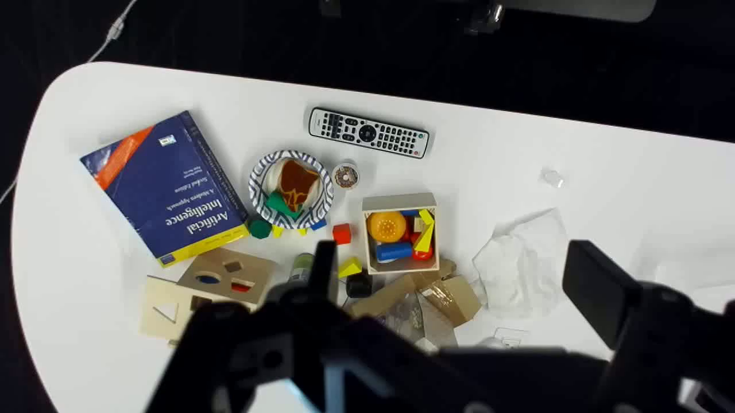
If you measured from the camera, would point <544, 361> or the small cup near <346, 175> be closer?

Point <544, 361>

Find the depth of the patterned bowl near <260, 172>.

74.9 cm

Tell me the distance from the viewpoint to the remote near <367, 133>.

73.7 cm

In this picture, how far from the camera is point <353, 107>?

73.0 cm

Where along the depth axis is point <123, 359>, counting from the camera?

95.8 cm

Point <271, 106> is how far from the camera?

72.9 cm

